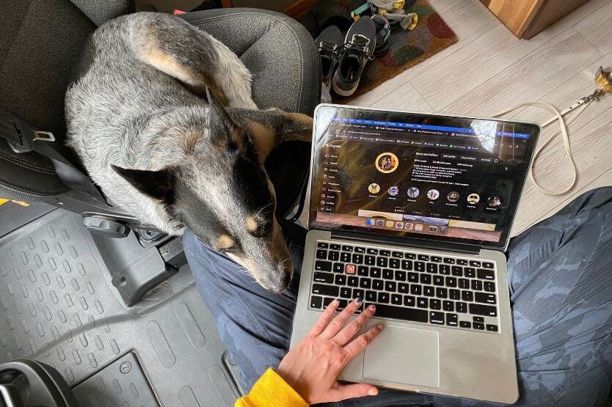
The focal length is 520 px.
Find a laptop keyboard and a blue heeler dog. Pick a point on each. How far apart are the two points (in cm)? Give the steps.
Laptop keyboard: at (408, 284), depth ≈ 80.9 cm
Blue heeler dog: at (183, 138), depth ≈ 84.6 cm
Gap in the image plane ≈ 42.7 cm
Depth gap = 84.6 - 80.9 = 3.7 cm
Straight-line distance = √(gap in the image plane² + depth gap²) = √(42.7² + 3.7²) = 42.9 cm
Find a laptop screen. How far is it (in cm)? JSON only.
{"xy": [417, 173], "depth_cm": 77.5}
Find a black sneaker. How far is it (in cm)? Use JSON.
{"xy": [354, 56], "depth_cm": 122.9}
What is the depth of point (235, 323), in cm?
83.3
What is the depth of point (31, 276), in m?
1.13
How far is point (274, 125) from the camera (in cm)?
91.2
